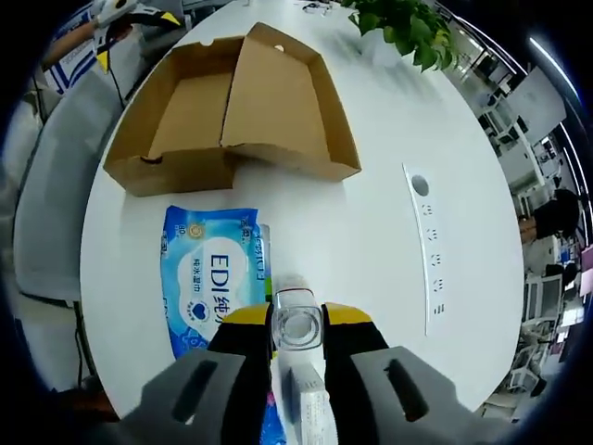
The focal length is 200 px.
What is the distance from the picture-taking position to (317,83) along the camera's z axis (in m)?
0.29

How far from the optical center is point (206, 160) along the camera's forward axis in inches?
6.70

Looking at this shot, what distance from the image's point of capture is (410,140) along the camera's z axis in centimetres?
31.8

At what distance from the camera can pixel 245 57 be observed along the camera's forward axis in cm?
21.2

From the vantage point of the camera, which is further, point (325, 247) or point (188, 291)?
point (325, 247)

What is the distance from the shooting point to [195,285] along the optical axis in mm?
165

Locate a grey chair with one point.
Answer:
[46,204]

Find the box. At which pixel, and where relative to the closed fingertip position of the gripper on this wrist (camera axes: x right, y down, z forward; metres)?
(181, 130), offset (-0.199, -0.199, 0.123)

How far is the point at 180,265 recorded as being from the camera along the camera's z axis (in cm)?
16.8

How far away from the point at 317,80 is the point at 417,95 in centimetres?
33.1

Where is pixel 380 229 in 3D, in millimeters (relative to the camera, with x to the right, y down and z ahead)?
(114, 14, 251)

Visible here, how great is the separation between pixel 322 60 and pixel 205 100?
236 millimetres

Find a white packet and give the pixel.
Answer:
(310, 417)

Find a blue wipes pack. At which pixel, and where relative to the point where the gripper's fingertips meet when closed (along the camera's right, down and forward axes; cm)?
(211,278), offset (-9.4, 0.2, 4.1)

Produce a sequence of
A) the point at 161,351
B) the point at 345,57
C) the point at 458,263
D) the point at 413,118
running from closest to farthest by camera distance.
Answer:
the point at 161,351
the point at 458,263
the point at 413,118
the point at 345,57

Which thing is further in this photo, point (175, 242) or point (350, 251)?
point (350, 251)

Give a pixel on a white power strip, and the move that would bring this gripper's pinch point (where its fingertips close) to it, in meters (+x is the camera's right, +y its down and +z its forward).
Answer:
(428, 250), offset (0.194, -0.006, 0.126)

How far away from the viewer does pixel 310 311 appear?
0.10m

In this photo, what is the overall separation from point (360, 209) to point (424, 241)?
4.84 inches

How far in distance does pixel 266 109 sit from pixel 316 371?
311 millimetres

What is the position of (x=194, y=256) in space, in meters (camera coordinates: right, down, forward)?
(-0.102, 0.037, 0.172)

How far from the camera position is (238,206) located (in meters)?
0.23
